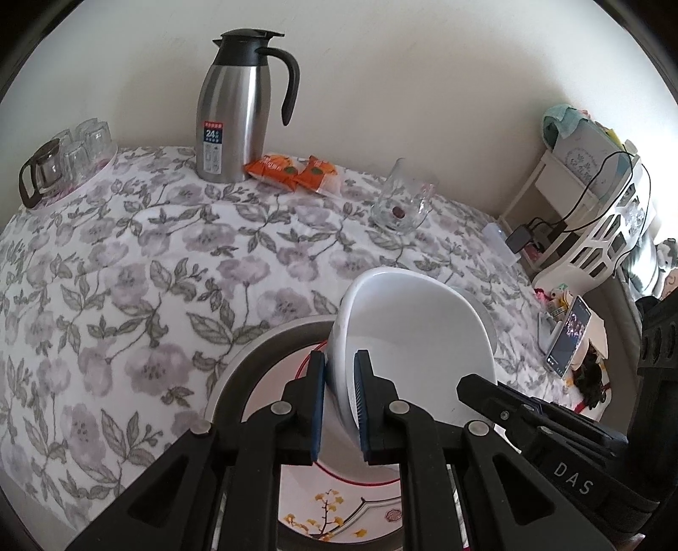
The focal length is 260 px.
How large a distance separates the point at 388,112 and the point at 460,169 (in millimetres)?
250

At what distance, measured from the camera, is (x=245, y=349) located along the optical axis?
20.1 cm

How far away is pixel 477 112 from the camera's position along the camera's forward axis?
0.440m

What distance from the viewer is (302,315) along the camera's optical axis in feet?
0.989

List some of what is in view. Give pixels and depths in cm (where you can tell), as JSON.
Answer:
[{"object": "steel thermos jug", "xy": [237, 110], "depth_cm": 30.6}, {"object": "phone", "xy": [568, 339]}, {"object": "glass mug", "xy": [403, 198]}, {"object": "plate", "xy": [263, 352], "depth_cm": 20.6}, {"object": "tray", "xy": [93, 176]}, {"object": "floral-clothed table", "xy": [126, 276], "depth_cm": 25.0}]

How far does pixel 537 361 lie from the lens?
375 mm

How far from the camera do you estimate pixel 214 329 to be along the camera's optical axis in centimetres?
25.9

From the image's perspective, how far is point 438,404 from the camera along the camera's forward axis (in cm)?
16.2

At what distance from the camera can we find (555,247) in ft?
1.601

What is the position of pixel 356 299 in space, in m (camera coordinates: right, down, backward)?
(0.010, 0.004, -0.144)

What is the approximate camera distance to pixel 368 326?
0.550 ft

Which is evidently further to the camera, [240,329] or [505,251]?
[505,251]

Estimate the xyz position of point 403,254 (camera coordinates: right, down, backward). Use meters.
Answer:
(0.106, -0.061, -0.407)

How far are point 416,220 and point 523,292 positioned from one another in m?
0.321

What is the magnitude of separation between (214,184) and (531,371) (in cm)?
65.4

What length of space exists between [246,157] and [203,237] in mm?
166

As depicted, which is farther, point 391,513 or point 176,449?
point 391,513

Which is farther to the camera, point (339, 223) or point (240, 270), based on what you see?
point (339, 223)
